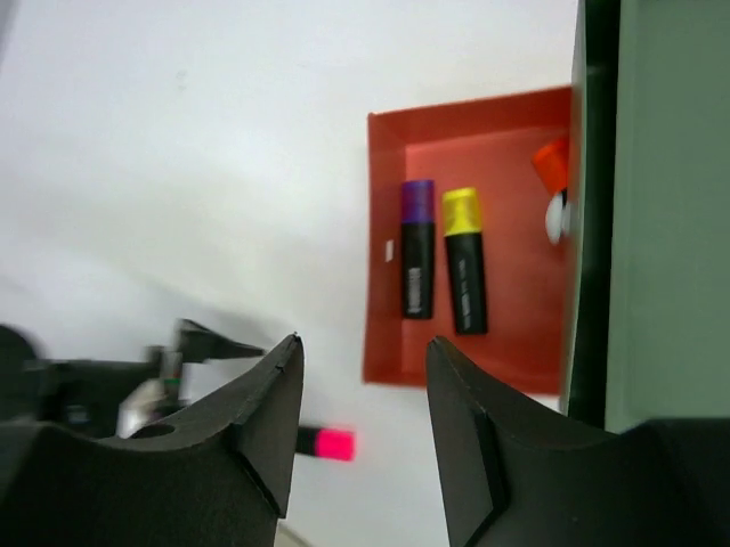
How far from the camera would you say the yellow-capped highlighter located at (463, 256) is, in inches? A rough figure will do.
It's about 13 in away.
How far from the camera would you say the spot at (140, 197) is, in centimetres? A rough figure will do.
It's 54 cm away.
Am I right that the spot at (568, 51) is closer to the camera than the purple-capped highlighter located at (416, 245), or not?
No.
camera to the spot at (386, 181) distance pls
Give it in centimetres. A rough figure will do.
About 32 cm.
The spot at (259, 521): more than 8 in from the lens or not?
No.
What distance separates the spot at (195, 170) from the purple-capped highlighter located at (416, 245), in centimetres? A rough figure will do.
About 32 cm apart.
